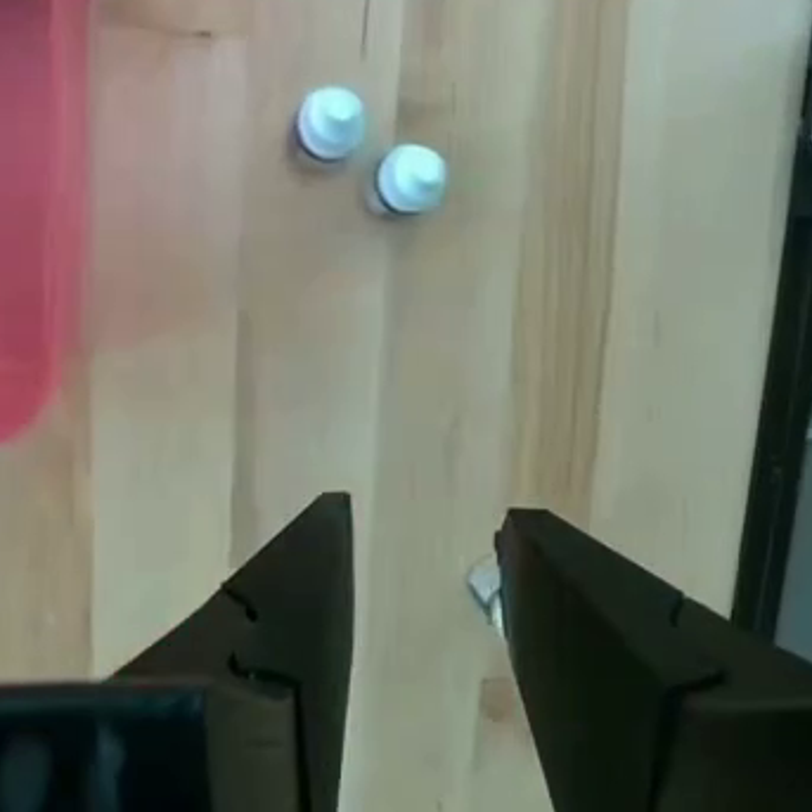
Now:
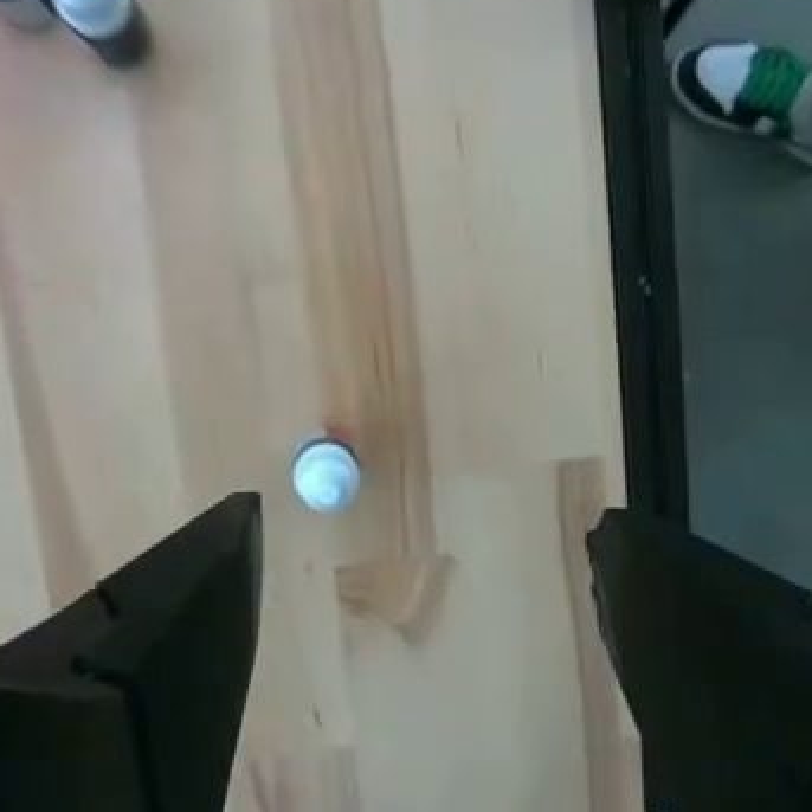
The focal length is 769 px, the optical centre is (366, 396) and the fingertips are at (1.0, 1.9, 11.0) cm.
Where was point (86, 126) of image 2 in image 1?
[346, 263]
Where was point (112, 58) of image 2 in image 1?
[388, 215]
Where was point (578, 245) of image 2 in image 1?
[732, 425]
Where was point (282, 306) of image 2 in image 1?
[484, 455]
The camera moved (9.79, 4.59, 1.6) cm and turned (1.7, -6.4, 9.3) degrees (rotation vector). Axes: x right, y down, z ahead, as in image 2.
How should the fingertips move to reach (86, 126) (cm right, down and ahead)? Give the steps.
Match in image 1: (346, 263)
Lens distortion: small
Without the rotation = (346, 263) rotated by (-1.7, 6.4, -9.3) degrees = (412, 284)
Shift in x = 412 − 86 = 326 px
Pixels from centre = 412 − 366 = 46 px
Depth = (focal length × move right − pixels from centre × move ahead) / shift = (769 × 9.79 − 46 × 1.6) / 326 = (7528.51 − 73.6) / 326 = 7454.91 / 326 = 22.9 cm
Right of the camera = (x − centre x) × depth / focal length = (86 − 366) × 22.9 / 769 = -8.3 cm
Down from the camera = (y − centre y) × depth / focal length = (126 − 396) × 22.9 / 769 = -8.0 cm
Offset = (right, down, depth) − fingertips = (-8.3, -8.0, 22.9) − (1.0, 1.9, 11.0) = (-9.3, -9.9, 11.9) cm
Would closing now pinch that exact spot? no
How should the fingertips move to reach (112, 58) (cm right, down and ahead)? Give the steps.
Match in image 1: (388, 215)
Lens distortion: small
Without the rotation = (388, 215) rotated by (-1.7, 6.4, -9.3) degrees = (446, 229)
Shift in x = 446 − 112 = 334 px
Pixels from centre = 446 − 366 = 80 px
Depth = (focal length × move right − pixels from centre × move ahead) / shift = (769 × 9.79 − 80 × 1.6) / 334 = (7528.51 − 128) / 334 = 7400.51 / 334 = 22.2 cm
Right of the camera ≈ -7.4 cm
Down from the camera ≈ -9.9 cm
Offset = (right, down, depth) − fingertips = (-7.4, -9.9, 22.2) − (1.0, 1.9, 11.0) = (-8.4, -11.8, 11.2) cm
Would closing now pinch that exact spot? no
